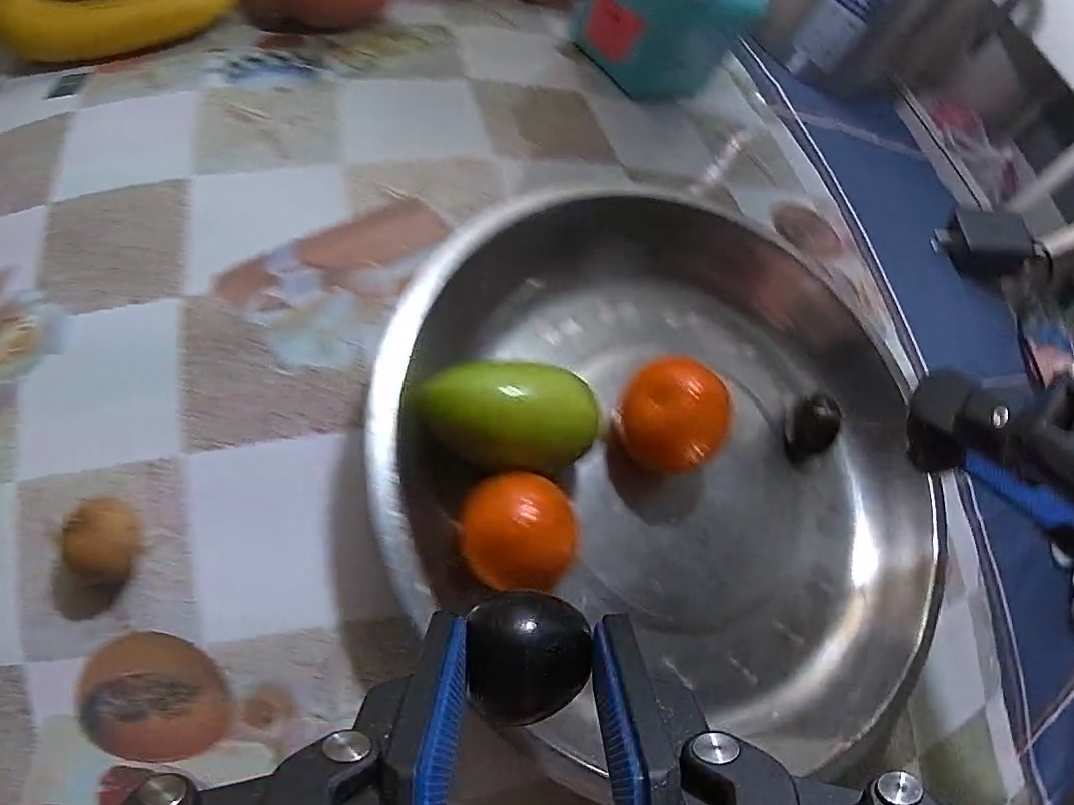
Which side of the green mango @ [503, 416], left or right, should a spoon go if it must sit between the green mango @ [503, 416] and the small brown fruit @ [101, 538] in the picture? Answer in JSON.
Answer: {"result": "left"}
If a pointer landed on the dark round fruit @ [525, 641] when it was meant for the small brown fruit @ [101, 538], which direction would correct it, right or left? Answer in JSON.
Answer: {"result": "left"}
